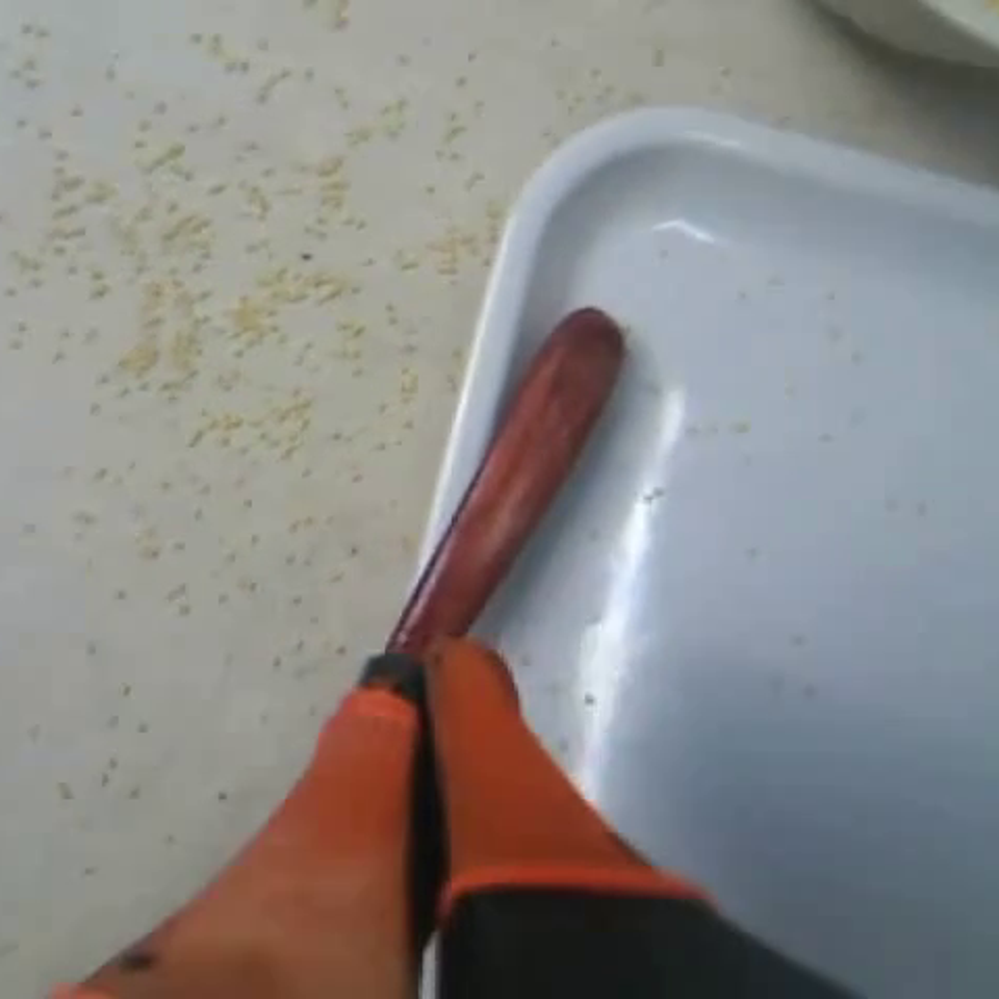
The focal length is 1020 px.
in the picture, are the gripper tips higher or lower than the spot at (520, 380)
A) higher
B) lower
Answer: B
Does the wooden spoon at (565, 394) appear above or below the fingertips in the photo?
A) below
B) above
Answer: B
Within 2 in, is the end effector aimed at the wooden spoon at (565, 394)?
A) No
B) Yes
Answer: B
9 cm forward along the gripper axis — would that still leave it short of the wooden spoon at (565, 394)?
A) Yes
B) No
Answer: B
